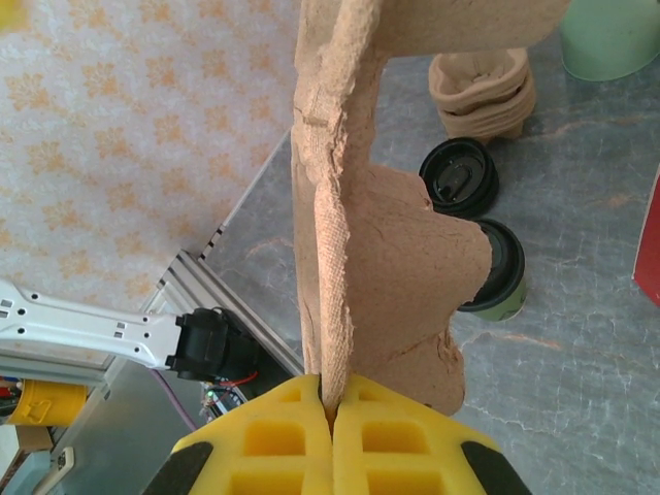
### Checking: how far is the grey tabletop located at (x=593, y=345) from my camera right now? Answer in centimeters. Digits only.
38.4

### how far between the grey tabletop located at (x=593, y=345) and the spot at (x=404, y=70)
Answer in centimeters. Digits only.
49.9

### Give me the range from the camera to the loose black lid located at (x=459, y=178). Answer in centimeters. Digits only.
48.0

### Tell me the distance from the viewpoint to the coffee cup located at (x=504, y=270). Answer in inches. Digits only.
13.3

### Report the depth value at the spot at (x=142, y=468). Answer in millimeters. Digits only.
643

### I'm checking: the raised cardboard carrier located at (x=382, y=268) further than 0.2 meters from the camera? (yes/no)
no

